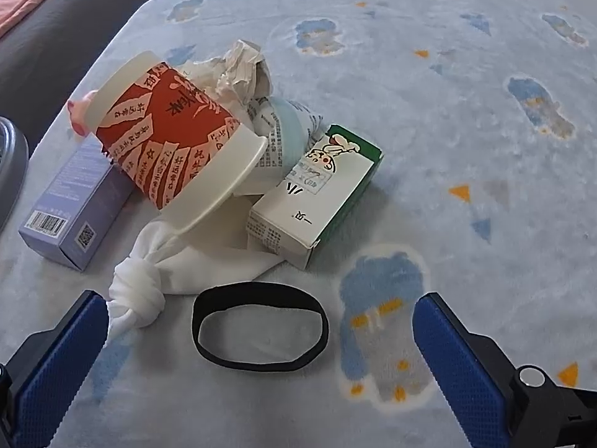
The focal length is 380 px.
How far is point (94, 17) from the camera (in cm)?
72.5
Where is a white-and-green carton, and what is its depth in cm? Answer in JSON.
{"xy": [314, 194], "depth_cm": 19.5}
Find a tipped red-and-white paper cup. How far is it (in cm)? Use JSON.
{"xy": [172, 144], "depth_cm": 17.1}
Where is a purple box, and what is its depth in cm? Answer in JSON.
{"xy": [74, 202], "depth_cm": 21.5}
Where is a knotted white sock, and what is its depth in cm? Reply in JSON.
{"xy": [162, 269], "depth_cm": 19.3}
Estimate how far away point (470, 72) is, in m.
0.299
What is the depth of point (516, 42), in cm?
33.0
